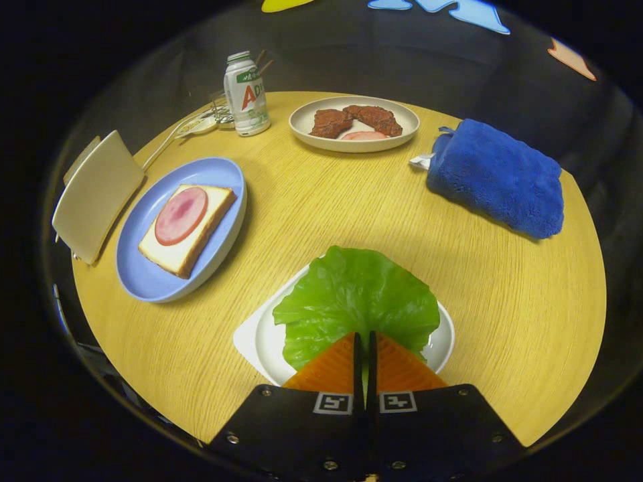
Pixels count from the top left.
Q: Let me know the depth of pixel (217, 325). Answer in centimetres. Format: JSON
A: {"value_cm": 16.5}
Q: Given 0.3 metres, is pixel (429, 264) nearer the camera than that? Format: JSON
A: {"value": true}
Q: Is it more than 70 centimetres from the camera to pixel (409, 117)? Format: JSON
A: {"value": false}
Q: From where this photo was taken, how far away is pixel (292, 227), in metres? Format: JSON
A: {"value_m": 0.216}
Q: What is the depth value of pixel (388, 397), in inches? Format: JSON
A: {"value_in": 2.3}
